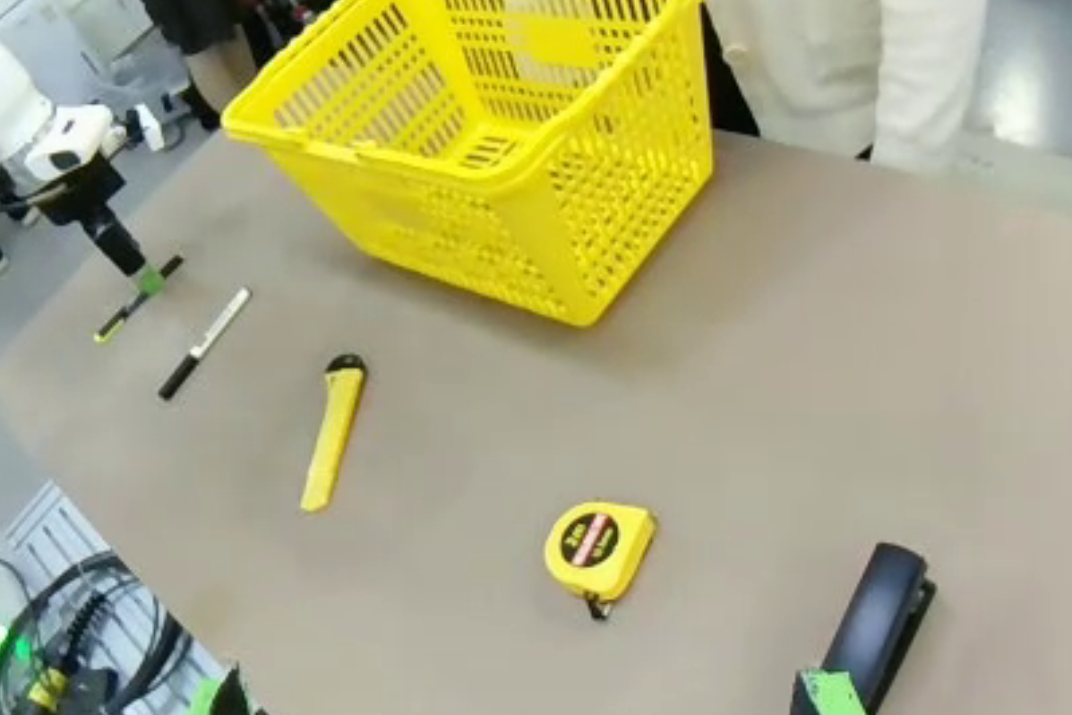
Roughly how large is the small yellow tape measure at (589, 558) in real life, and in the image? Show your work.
Physical size ≈ 5.9 cm
Endpoints: (573, 592), (616, 505)
Apparent size = √((616 − 573)² + (592 − 505)²) = 97 px
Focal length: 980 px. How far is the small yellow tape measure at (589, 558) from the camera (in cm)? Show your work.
Distance = focal length × physical size / apparent size = 980 × 5.9 / 97 = 59.6 cm
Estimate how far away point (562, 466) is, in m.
0.697
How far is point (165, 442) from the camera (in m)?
0.961
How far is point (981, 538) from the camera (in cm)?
50.3
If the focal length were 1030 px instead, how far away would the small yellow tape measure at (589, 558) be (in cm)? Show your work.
Distance = focal length × physical size / apparent size = 1030 × 5.9 / 97 = 62.6 cm
